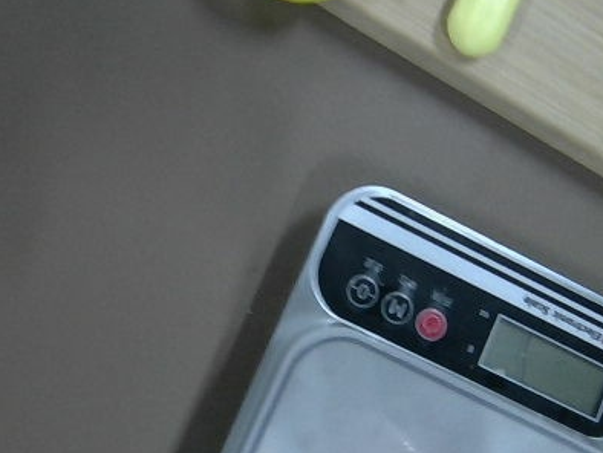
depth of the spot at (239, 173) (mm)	278
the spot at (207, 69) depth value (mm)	276
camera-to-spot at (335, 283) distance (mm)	264
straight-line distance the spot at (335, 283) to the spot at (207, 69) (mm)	96
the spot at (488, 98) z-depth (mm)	291
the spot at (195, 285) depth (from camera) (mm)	273
